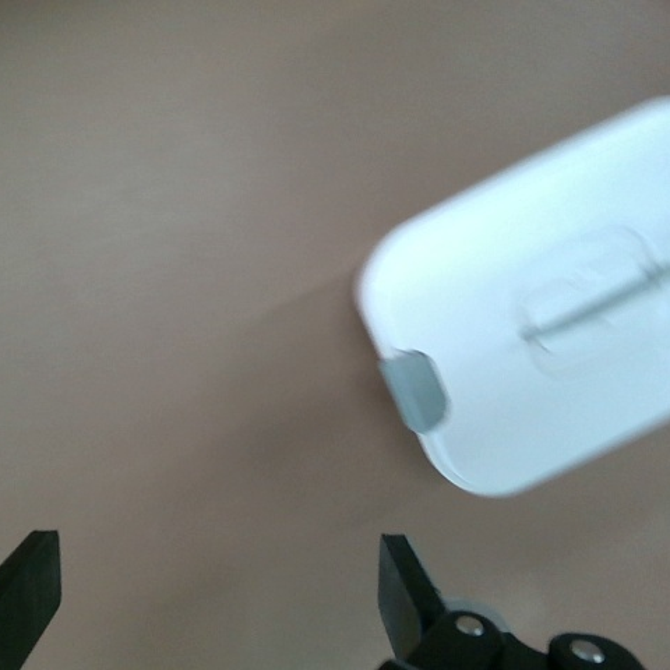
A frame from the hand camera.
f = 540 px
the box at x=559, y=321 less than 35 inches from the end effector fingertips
yes
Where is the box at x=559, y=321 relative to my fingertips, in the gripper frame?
right 9.9 inches; up 2.1 inches; forward 10.7 inches
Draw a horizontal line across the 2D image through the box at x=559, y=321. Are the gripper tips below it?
yes
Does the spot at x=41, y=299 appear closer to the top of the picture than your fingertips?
yes
